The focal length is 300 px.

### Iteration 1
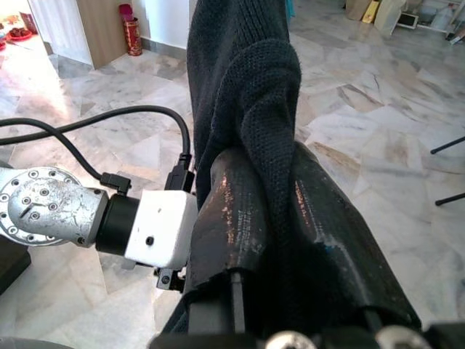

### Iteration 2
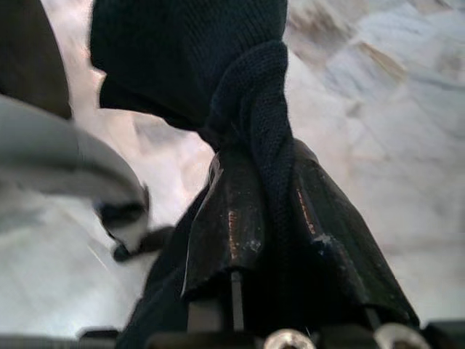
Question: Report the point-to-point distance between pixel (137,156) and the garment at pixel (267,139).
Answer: 37.7 in.

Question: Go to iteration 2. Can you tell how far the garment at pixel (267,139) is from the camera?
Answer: 2.6 in.

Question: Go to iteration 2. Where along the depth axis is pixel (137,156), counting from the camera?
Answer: 38.0 in.

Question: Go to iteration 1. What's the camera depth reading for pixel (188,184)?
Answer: 8.8 in.

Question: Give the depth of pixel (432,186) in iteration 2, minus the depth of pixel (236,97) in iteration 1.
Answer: 36.8 in.

